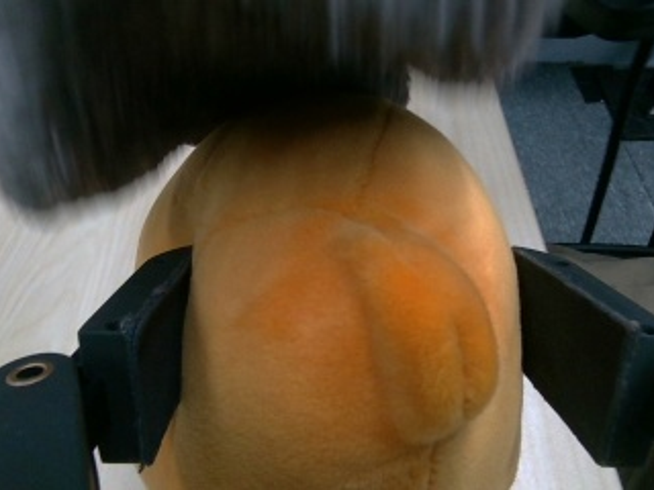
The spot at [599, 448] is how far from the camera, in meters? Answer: 0.072 m
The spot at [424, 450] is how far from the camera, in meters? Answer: 0.065 m
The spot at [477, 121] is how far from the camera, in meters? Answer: 0.271 m
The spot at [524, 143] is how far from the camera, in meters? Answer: 1.183 m
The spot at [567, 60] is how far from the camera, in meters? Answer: 1.316 m
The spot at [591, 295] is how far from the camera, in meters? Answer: 0.075 m
